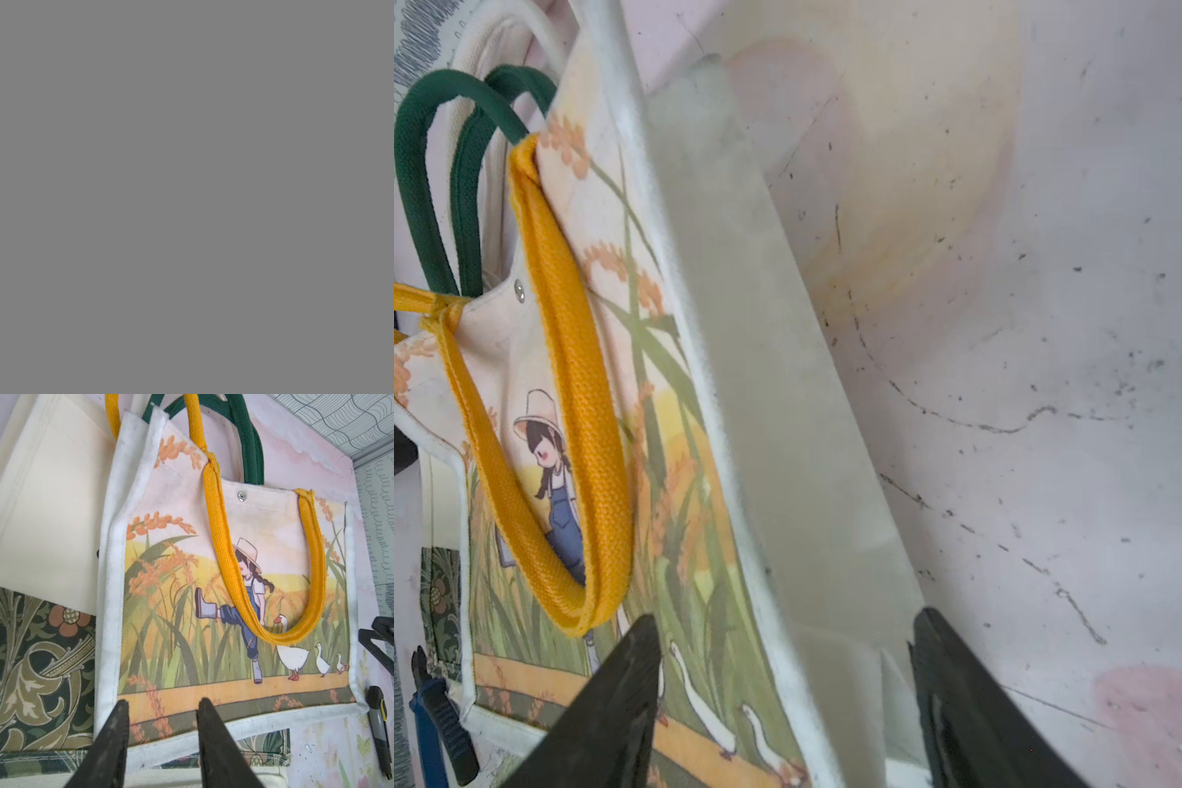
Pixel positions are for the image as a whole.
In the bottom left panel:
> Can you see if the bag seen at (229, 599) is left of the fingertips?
No.
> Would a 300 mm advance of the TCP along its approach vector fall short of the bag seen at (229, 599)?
No.
